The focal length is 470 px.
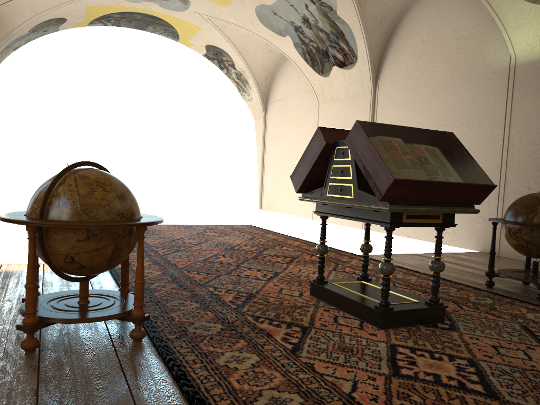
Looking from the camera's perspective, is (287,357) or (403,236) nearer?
(287,357)

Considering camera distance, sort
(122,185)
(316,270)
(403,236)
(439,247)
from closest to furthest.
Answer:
(122,185), (439,247), (316,270), (403,236)

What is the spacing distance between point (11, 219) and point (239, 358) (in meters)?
1.96

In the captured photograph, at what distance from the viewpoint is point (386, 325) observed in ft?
14.4

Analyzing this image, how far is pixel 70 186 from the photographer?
3586mm

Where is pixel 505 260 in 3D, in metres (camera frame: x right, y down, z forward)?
(4.78, 0.98, 9.47)

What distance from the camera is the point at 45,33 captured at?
60.0 feet

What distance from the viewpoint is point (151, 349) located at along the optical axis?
3.63m

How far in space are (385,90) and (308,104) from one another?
452cm

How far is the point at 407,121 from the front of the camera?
12807mm

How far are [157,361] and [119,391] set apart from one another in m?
0.51

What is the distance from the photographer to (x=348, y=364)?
3.48m

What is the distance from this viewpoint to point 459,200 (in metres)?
4.45

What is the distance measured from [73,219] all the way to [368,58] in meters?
11.9

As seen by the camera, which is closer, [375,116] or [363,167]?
[363,167]

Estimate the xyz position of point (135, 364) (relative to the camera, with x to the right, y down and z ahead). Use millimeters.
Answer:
(-962, 1091, 3338)

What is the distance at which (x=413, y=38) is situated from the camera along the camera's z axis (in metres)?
12.7

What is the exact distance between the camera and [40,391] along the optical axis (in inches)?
113

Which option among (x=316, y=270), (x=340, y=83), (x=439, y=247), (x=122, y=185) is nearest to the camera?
(x=122, y=185)

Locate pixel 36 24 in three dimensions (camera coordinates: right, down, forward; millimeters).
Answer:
(-8331, -6673, 16654)

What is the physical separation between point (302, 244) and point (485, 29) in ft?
21.0

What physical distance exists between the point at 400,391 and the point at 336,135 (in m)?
2.83

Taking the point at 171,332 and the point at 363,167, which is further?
the point at 363,167
